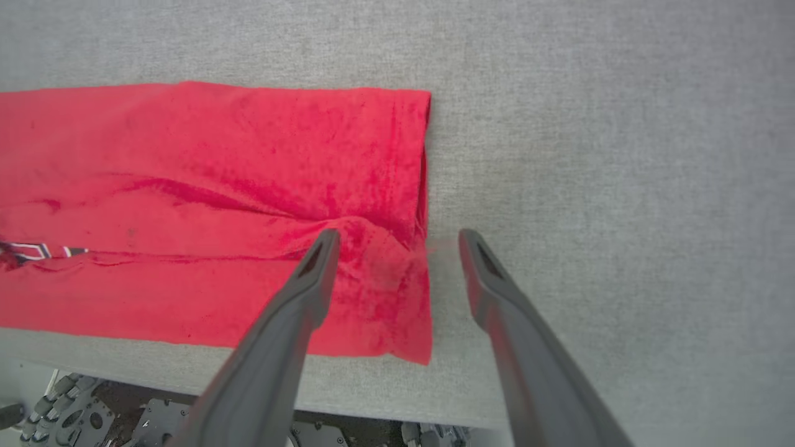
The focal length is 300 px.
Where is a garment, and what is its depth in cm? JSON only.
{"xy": [189, 177], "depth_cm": 14.9}
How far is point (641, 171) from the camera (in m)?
0.140
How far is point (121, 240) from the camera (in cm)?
16.0
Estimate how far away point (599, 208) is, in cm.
14.3
